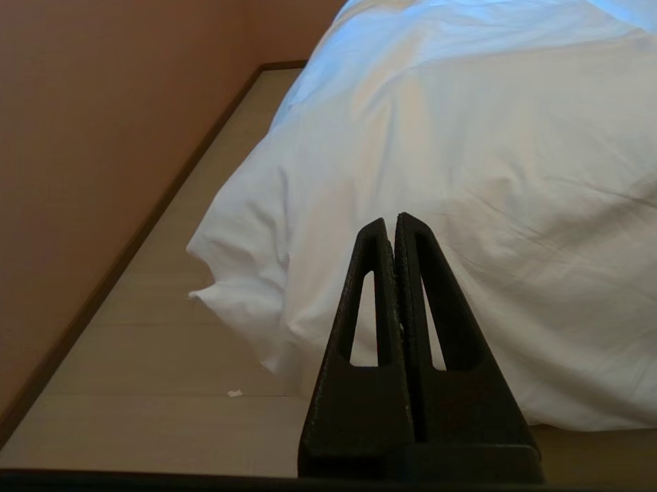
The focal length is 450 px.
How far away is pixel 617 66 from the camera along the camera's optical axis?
0.37 metres

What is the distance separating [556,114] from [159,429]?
0.89m

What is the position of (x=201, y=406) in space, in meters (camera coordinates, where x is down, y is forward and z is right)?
(0.328, 0.922, -0.258)

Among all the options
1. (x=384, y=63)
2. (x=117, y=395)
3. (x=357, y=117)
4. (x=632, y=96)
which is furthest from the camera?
(x=117, y=395)

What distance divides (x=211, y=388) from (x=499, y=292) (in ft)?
2.41

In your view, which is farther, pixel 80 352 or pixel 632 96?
pixel 80 352

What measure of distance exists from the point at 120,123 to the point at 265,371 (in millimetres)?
886

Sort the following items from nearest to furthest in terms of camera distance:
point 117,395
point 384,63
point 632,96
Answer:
point 632,96, point 384,63, point 117,395

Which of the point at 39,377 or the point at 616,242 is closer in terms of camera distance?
the point at 616,242

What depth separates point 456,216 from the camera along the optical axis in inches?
14.55

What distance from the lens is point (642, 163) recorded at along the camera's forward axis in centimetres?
31.8

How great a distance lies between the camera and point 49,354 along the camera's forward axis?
1.06m

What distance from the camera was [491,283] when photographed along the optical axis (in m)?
0.38

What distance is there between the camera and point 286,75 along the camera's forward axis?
2247 mm

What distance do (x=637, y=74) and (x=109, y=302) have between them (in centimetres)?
123.0

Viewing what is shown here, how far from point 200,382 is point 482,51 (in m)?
0.82

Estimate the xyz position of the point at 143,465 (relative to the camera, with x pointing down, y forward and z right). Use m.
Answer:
(0.415, 0.854, -0.348)

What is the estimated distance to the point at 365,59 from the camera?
555 mm

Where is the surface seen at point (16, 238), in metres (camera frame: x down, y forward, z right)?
(-0.017, 1.000, -0.672)

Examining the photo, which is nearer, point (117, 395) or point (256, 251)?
point (256, 251)

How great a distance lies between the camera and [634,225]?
1.107 ft

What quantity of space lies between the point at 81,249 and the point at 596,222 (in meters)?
1.20

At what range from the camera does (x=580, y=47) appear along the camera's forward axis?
0.42 m
